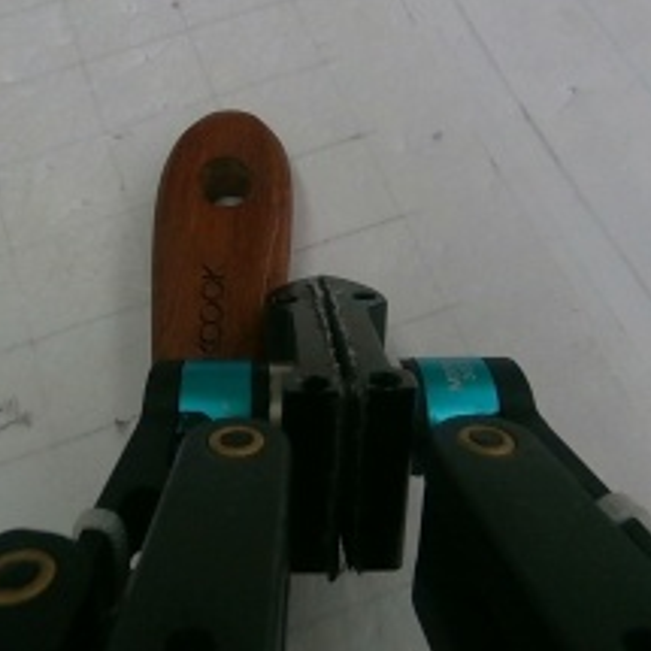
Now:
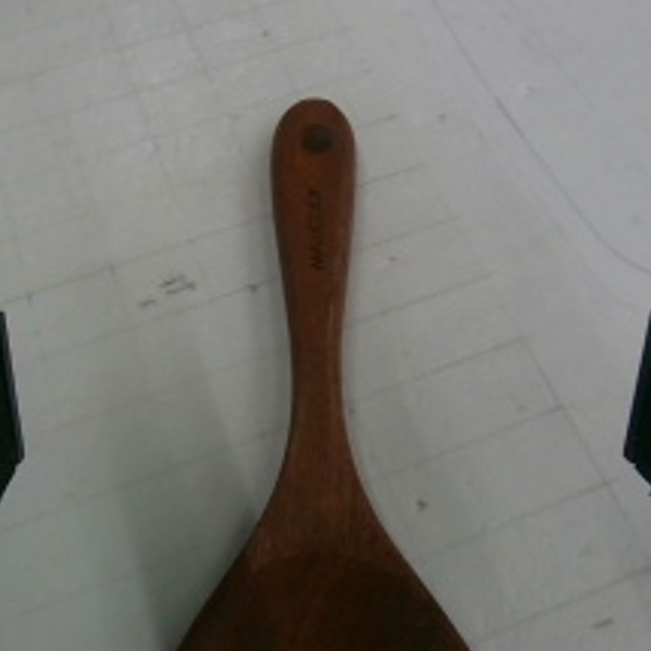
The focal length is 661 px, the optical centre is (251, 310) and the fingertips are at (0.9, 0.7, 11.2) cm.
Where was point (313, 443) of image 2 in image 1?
out of view
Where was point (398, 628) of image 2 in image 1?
out of view
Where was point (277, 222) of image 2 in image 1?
[153, 321]
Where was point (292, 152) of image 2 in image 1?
[184, 204]
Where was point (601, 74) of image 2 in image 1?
out of view
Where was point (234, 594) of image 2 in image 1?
out of view
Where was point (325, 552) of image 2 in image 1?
out of view
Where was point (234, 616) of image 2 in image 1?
out of view
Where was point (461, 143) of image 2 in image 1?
[465, 180]
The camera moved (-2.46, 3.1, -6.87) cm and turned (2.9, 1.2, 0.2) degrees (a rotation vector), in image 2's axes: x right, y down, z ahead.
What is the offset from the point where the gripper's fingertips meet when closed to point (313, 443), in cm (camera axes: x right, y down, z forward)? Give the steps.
Match in image 1: out of view, so can't triangulate
Depth ≈ 14.9 cm
Right of the camera = (x − centre x) × depth / focal length = (313 − 251) × 14.9 / 661 = 1.4 cm
Down from the camera = (y − centre y) × depth / focal length = (443 − 310) × 14.9 / 661 = 3.0 cm
Offset = (right, down, depth) − fingertips = (1.4, 3.0, 14.9) − (0.9, 0.7, 11.2) = (0.5, 2.3, 3.7) cm
Is that point where the fingertips would close? no
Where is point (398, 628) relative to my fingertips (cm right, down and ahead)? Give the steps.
Match in image 1: out of view, so can't triangulate
Depth ≈ 13.4 cm
Right of the camera = (x − centre x) × depth / focal length = (398 − 251) × 13.4 / 661 = 3.0 cm
Down from the camera = (y − centre y) × depth / focal length = (628 − 310) × 13.4 / 661 = 6.4 cm
Offset = (right, down, depth) − fingertips = (3.0, 6.4, 13.4) − (0.9, 0.7, 11.2) = (2.1, 5.7, 2.2) cm
Is that point where the fingertips would close? no
